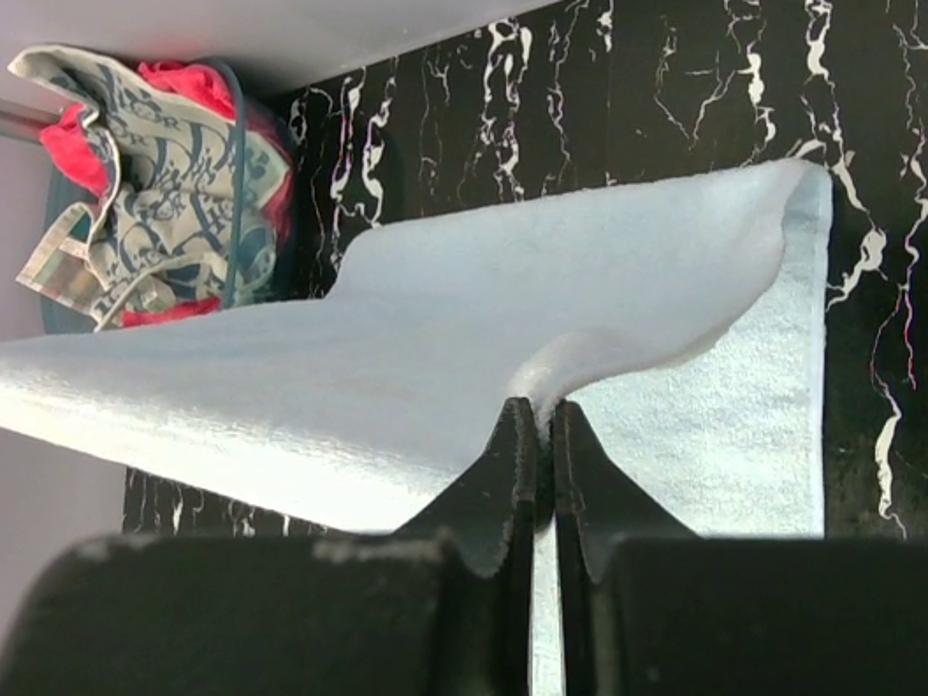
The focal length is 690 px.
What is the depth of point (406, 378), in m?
0.224
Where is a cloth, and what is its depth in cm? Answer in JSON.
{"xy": [145, 145], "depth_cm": 65.9}
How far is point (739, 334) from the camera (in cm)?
37.5
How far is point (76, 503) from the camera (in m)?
0.733
